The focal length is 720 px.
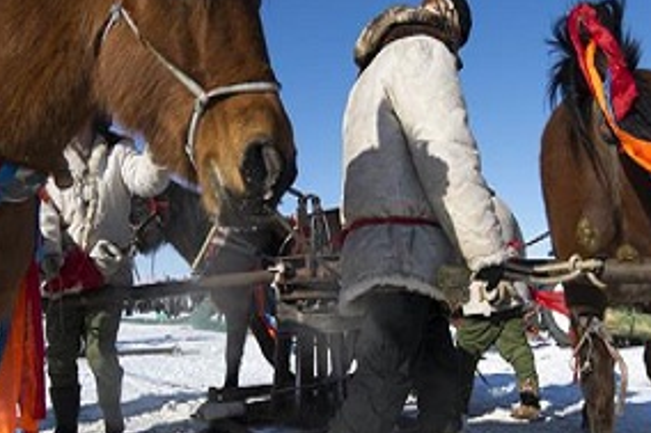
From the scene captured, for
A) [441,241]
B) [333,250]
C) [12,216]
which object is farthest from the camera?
[333,250]

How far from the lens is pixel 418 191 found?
3135mm

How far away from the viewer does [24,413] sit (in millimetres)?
3953

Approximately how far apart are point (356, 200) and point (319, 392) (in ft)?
7.64

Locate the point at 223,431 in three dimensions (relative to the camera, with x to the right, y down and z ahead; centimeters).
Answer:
(-69, 146, 483)

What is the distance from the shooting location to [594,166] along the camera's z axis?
12.4 feet

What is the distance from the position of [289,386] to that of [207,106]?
11.5ft

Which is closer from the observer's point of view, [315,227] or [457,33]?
[457,33]

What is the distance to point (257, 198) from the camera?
2.04 metres

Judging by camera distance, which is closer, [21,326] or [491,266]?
[491,266]

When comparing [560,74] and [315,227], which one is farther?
[315,227]

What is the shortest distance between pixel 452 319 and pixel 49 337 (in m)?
3.08

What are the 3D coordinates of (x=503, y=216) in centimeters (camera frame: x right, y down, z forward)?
(186, 1, 749)

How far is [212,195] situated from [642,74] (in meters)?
2.87

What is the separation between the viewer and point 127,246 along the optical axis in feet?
17.4

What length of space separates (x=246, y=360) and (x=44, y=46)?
1062 cm

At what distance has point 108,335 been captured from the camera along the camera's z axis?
5.60m

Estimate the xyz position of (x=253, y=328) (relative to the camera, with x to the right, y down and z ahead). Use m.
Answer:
(-0.67, 1.06, 6.75)

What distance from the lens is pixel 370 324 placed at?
3.09 meters

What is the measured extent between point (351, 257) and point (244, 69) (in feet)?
3.89

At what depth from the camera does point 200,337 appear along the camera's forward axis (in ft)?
61.2

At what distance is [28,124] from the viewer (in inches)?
94.7

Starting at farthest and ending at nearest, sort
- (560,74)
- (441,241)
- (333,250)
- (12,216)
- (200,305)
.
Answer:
1. (200,305)
2. (333,250)
3. (560,74)
4. (441,241)
5. (12,216)
